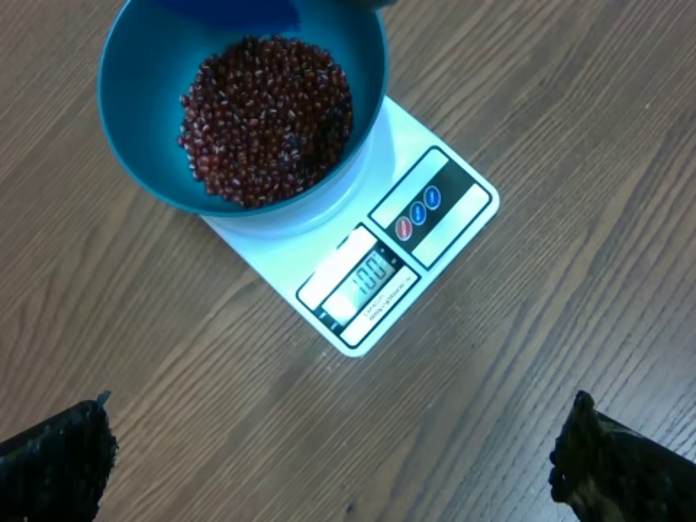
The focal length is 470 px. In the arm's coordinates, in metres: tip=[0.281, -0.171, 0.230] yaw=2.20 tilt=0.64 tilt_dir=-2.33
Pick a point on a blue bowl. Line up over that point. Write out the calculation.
Blue bowl: pixel (158, 44)
Going straight down, the gripper lands at: (385, 369)
Offset right in the image ≈ -0.141 m
Offset up in the image ≈ 0.204 m
Image right, in the arm's axes = (cos(yaw), sin(yaw)) = (cos(2.20), sin(2.20)) = (-0.589, 0.808)
Image up, in the arm's axes = (-sin(yaw), cos(yaw)) = (-0.808, -0.589)
Move = offset right × image right + offset up × image up = -0.141 × (-0.589, 0.808) + 0.204 × (-0.808, -0.589) = (-0.082, -0.234) m
Target = tip + move = (0.281, -0.171) + (-0.082, -0.234) = (0.199, -0.405) m
Distance to move = √((-0.082)² + (-0.234)²) = 0.248 m
Already lined up (within 0.02 m)? 0.248 ≥ 0.02, so no
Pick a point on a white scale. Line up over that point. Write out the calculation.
White scale: pixel (351, 248)
Going straight down, the gripper lands at: (385, 369)
Offset right in the image ≈ -0.023 m
Offset up in the image ≈ 0.081 m
Image right, in the arm's axes = (cos(yaw), sin(yaw)) = (cos(2.20), sin(2.20)) = (-0.589, 0.808)
Image up, in the arm's axes = (-sin(yaw), cos(yaw)) = (-0.808, -0.589)
Move = offset right × image right + offset up × image up = -0.023 × (-0.589, 0.808) + 0.081 × (-0.808, -0.589) = (-0.052, -0.066) m
Target = tip + move = (0.281, -0.171) + (-0.052, -0.066) = (0.229, -0.237) m
Distance to move = √((-0.052)² + (-0.066)²) = 0.084 m
Already lined up (within 0.02 m)? 0.084 ≥ 0.02, so no
